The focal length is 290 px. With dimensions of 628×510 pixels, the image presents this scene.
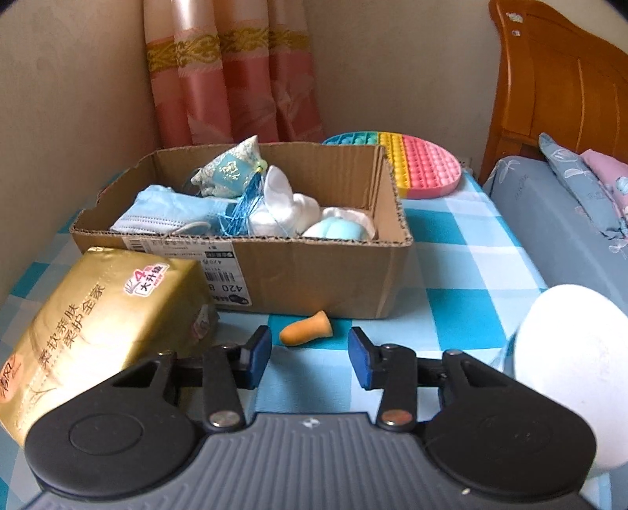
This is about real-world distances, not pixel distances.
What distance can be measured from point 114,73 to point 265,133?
328 mm

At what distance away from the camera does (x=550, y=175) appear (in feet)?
2.147

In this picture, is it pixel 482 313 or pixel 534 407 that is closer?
pixel 534 407

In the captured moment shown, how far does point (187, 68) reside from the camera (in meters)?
0.351

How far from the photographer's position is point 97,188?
1.202 feet

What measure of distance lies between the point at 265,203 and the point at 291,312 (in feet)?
0.232

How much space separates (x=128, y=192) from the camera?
0.723ft

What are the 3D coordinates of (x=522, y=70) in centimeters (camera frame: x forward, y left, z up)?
(57.9, -66.7, 61.0)

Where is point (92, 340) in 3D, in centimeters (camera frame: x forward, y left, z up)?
(10.4, 10.0, -3.5)

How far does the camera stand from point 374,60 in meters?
0.785

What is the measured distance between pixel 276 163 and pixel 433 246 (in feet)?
0.521

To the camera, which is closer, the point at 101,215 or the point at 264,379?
the point at 264,379

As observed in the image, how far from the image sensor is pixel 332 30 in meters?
0.724

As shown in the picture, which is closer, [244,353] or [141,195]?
[244,353]

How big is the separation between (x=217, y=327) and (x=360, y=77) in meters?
0.964

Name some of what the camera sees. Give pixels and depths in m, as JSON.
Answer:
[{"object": "pale blue squishy", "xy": [338, 230], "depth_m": 0.172}, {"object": "patterned sachet", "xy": [232, 173], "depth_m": 0.223}, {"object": "rainbow pop-it toy", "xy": [424, 165], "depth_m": 0.348}, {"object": "orange foam earplug", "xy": [306, 334], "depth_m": 0.170}, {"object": "gold tissue pack", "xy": [98, 326], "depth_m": 0.110}, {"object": "cardboard box", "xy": [314, 275], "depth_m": 0.162}]

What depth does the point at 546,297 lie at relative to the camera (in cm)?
10.4

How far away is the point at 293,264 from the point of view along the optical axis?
0.515 feet
